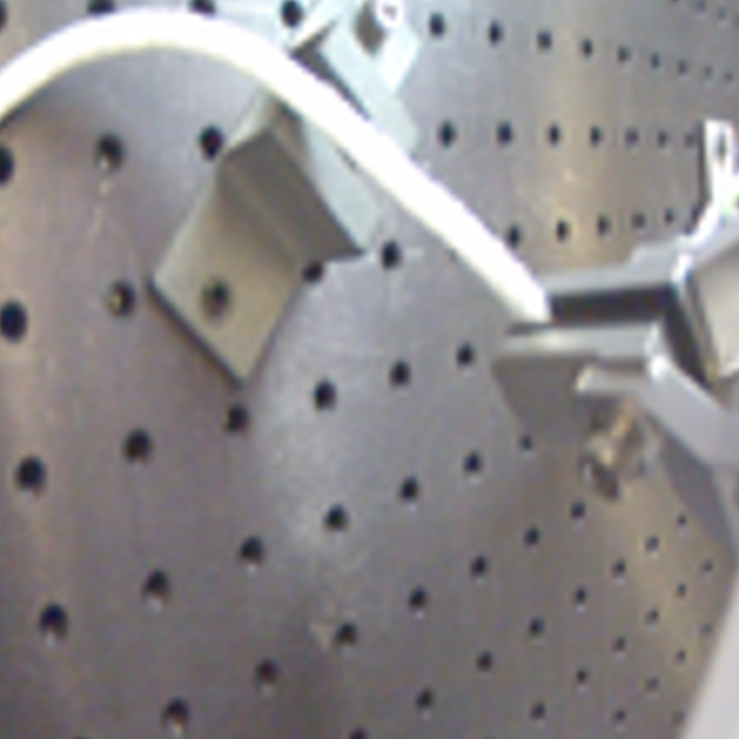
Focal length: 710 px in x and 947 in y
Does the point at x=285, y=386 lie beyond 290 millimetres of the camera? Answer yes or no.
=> No
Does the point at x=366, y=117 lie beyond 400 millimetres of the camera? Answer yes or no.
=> No
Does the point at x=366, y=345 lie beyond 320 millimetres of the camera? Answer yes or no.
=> No
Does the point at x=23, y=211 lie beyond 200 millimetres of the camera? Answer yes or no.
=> No
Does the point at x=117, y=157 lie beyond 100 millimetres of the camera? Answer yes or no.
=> Yes
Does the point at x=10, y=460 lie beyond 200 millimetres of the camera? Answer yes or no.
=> No
